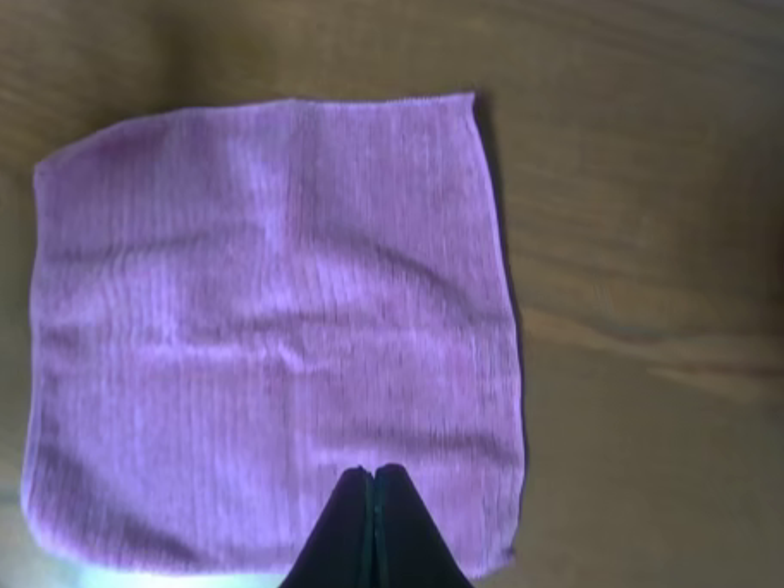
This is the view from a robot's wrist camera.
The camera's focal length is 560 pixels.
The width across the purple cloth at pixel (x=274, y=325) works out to 30.7 cm.
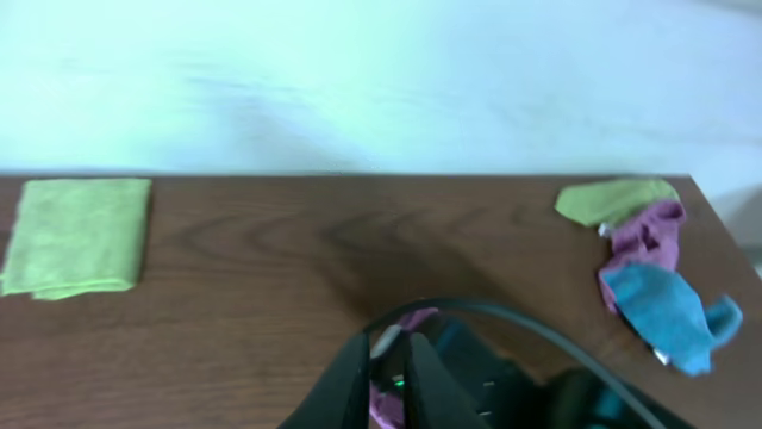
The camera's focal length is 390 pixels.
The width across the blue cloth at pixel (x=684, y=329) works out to 11.0 cm.
